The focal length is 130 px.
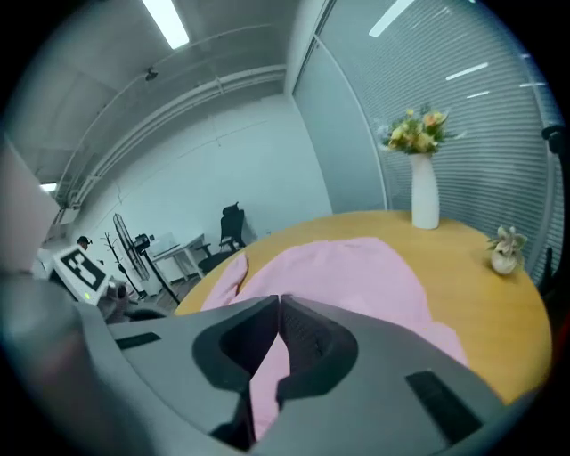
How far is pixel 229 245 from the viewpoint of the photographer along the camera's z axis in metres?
1.486

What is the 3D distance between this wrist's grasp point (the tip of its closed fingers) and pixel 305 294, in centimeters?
19.0

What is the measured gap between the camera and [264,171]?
1.968 meters

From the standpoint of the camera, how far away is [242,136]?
1.818 meters

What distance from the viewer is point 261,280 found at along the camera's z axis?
33.7cm

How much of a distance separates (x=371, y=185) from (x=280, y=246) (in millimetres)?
1071

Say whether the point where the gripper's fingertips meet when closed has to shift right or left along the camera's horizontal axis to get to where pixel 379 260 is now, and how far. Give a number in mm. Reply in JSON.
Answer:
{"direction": "right", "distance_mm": 232}

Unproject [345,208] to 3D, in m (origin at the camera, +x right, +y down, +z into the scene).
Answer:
(0.852, -0.284, 1.684)

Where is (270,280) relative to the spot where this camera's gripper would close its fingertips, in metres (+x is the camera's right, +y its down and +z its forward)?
(-0.022, 0.080, 0.231)

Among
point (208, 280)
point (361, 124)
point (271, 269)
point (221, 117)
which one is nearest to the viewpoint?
point (271, 269)

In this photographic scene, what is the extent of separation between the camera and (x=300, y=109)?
158.8cm

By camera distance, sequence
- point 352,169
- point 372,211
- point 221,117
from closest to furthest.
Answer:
point 372,211, point 352,169, point 221,117

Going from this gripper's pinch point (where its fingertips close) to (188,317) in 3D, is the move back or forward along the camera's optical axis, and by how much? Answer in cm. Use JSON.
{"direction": "back", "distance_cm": 5.2}

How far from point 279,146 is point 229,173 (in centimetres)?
88.0

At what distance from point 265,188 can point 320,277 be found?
6.310 ft

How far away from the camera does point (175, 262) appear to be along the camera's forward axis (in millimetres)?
2116

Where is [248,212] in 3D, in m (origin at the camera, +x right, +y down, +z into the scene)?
(-0.521, -0.284, 2.113)

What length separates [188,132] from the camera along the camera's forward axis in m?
1.667

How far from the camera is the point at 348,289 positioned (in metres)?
0.241

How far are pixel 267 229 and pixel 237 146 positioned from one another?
142.3cm

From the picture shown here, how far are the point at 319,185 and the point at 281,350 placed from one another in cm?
218.3

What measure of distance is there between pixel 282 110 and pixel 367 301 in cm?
258.5

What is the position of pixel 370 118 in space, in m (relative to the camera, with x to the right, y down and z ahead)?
(0.671, -0.841, 0.720)

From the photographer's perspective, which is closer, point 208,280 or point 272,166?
point 208,280

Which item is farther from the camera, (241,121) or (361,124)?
(241,121)

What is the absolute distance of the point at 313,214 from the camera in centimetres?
217.9

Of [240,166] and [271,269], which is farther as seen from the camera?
[240,166]
